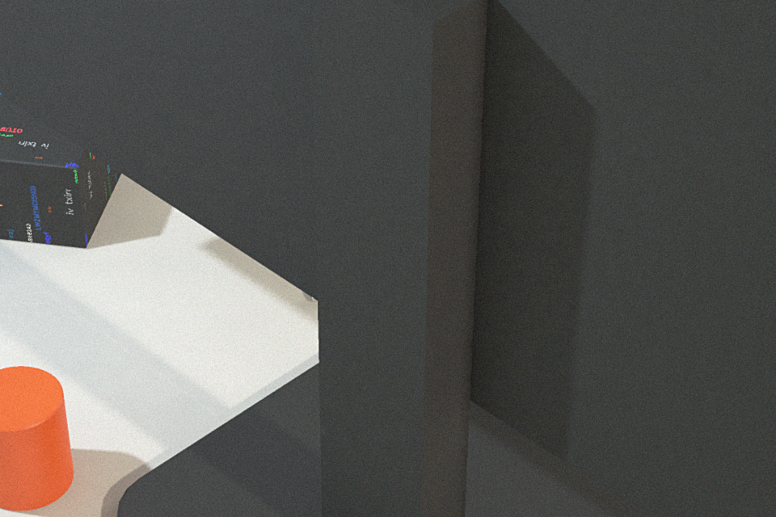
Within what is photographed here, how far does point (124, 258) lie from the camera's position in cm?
95.7

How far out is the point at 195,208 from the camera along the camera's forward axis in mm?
802

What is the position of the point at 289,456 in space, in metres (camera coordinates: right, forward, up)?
(-0.042, 0.833, -0.085)

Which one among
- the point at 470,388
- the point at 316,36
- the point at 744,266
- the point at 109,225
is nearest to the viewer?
the point at 744,266

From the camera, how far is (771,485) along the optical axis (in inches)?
24.46

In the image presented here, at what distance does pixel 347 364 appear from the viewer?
28.37 inches

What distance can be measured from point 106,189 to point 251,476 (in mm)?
224

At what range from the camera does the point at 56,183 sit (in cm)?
94.0

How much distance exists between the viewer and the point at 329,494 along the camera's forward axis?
0.774 m

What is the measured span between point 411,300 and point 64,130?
246 millimetres

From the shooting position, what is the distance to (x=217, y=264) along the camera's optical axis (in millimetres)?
953

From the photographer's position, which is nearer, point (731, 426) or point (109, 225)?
point (731, 426)

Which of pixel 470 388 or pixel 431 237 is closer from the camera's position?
pixel 431 237

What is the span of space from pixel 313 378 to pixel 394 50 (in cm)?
28.5

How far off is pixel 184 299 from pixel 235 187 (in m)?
0.170

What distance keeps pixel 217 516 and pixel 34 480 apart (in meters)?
0.078

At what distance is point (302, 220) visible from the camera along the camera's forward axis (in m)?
0.749

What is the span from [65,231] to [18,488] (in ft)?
0.599

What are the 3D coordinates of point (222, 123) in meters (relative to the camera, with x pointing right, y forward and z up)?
(-0.065, 0.758, 0.053)

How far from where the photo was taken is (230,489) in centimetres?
81.7

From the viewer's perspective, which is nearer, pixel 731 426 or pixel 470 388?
pixel 731 426

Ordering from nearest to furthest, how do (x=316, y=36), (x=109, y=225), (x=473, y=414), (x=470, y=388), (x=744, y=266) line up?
(x=744, y=266) < (x=316, y=36) < (x=470, y=388) < (x=473, y=414) < (x=109, y=225)

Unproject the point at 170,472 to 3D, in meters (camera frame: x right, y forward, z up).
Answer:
(-0.092, 0.825, -0.091)
